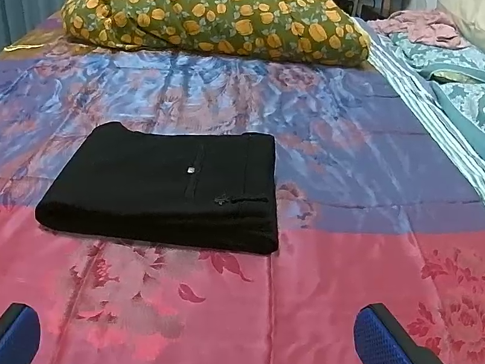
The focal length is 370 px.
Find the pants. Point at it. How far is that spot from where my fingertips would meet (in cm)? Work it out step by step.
Where the fingertips would meet: at (197, 299), depth ≈ 12.9 cm
Pants: at (171, 191), depth ≈ 47.8 cm
Ahead = object depth - fingertip depth = 47.8 - 12.9 = 34.9 cm
Right of the fingertips ≈ -3.0 cm
Down from the fingertips ≈ -4.3 cm
Straight-line distance = √(ahead² + right² + down²) = √(34.9² + (-3.0)² + (-4.3)²) = 35.3 cm
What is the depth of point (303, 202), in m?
0.540
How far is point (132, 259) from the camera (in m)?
0.437
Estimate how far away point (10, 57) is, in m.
1.068
